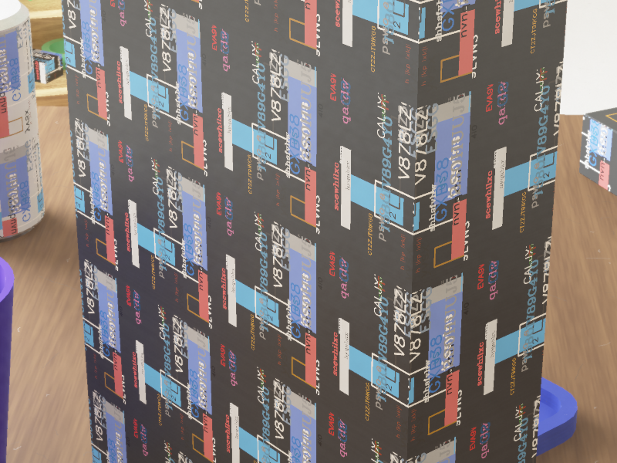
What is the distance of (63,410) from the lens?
737mm

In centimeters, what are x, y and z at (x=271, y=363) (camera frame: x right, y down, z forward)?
(-1.2, 4.3, 54.5)

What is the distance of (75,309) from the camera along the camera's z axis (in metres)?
0.822

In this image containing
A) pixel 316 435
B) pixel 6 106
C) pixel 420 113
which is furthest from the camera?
pixel 6 106

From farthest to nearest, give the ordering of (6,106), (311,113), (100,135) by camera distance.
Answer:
(6,106)
(100,135)
(311,113)

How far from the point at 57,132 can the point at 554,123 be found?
0.583 meters

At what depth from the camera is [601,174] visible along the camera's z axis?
950 millimetres

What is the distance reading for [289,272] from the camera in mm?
522

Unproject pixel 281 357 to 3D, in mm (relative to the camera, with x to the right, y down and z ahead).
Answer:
(-9, 41, 539)

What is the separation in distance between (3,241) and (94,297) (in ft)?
0.904

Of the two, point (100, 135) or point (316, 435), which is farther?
point (100, 135)

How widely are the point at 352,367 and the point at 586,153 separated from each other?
48.1 cm

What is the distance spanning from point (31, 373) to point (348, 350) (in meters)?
0.294

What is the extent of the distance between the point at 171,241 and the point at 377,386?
106mm

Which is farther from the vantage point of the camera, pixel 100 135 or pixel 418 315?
pixel 100 135

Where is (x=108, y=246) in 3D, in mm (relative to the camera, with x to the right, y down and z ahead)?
(-73, 5, 608)

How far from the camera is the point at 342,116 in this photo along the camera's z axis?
1.572ft

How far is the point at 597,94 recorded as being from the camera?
315.5 centimetres

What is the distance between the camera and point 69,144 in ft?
3.319

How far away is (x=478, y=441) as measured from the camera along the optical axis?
0.522 meters

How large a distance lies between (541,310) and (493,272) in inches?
1.21

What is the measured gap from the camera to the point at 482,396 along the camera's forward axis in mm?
516
